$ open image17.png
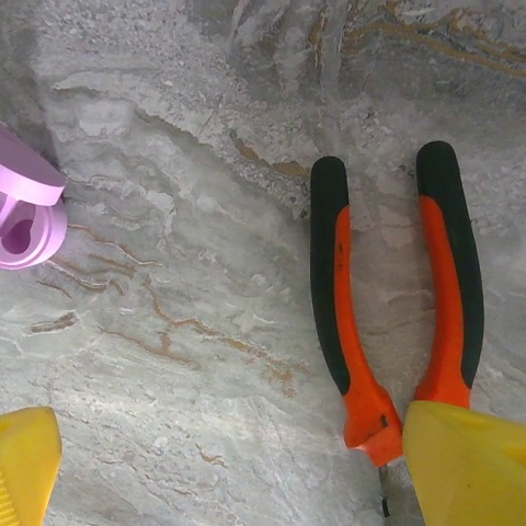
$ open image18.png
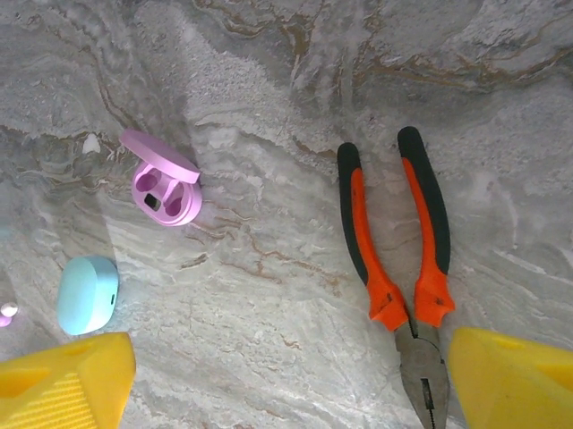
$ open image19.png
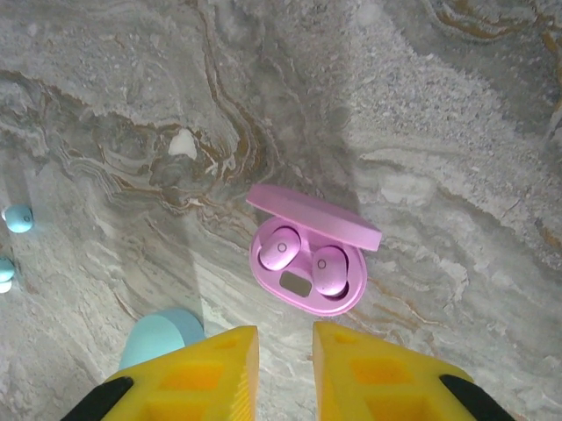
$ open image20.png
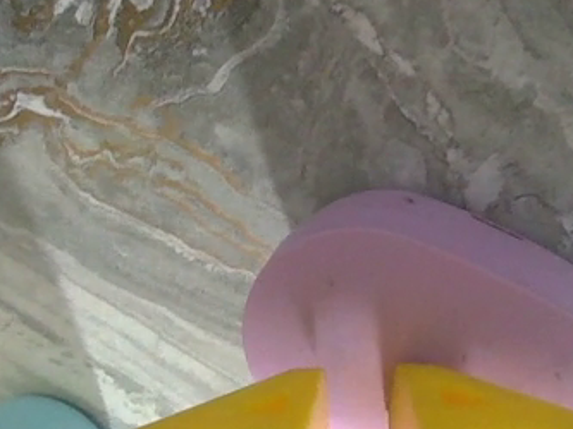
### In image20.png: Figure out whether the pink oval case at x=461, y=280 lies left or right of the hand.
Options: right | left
right

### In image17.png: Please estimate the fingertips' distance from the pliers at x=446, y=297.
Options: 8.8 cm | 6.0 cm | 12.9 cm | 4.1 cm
8.8 cm

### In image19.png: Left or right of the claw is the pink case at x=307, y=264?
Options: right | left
right

